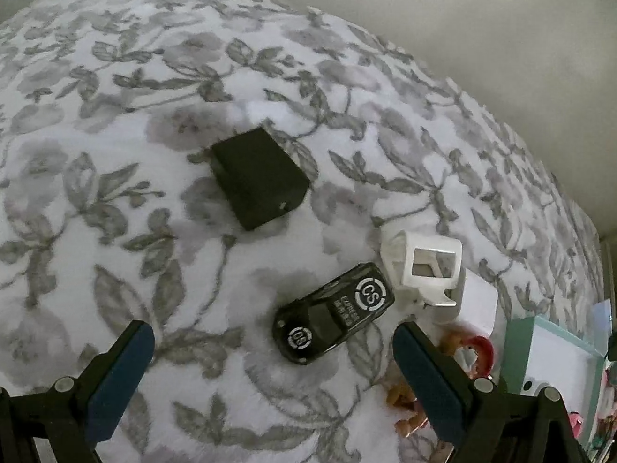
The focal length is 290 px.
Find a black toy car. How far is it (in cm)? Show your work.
Location: (308, 327)
Opposite edges: (318, 288), (346, 338)
Span in the image = √((346 − 318)² + (338 − 288)²) = 57 px
Physical span ≈ 3.0 cm
Distance = focal length × physical span ÷ span in the image = 290 × 3.0 ÷ 57 = 15.3 cm
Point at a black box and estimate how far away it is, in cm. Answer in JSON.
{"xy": [263, 185], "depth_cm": 15.1}
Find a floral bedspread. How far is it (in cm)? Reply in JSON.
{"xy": [63, 208], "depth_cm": 15.4}
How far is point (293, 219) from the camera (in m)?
0.180
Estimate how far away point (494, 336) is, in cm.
17.7
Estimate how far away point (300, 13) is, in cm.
28.4
